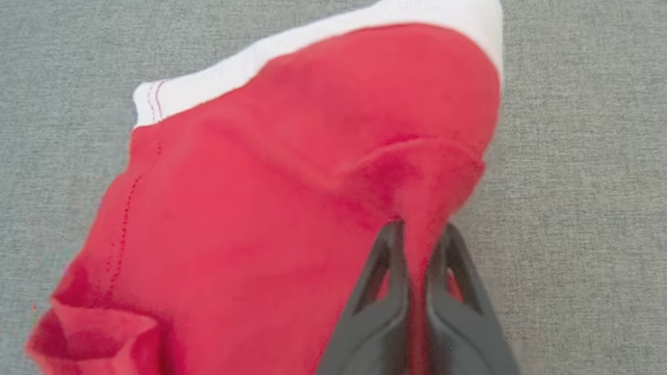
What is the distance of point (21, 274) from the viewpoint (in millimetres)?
229

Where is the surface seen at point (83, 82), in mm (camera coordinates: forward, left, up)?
(258, 113, 49)

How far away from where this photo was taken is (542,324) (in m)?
0.180

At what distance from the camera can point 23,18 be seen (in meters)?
0.283

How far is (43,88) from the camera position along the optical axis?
0.261 m

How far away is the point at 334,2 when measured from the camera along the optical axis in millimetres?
249

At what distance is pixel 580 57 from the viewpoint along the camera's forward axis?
0.213m

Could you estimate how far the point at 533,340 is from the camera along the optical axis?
180 mm

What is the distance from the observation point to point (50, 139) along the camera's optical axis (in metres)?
0.249

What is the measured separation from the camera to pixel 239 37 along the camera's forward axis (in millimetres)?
250

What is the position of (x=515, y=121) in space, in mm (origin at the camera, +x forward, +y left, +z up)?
(208, -77, 29)

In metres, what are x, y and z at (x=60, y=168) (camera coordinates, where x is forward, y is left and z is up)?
(0.243, 0.115, 0.008)

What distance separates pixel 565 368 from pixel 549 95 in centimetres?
11.3
